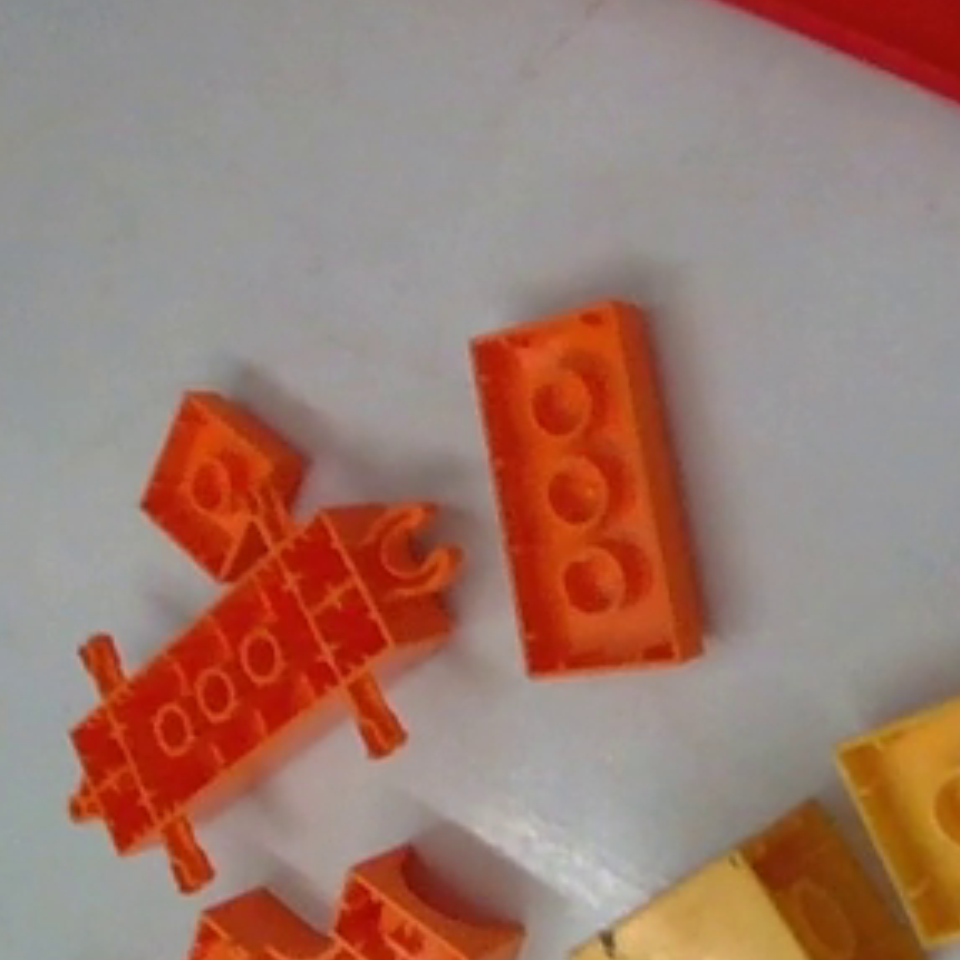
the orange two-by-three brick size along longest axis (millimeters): 64
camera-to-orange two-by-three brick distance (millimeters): 238
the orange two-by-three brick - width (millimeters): 33
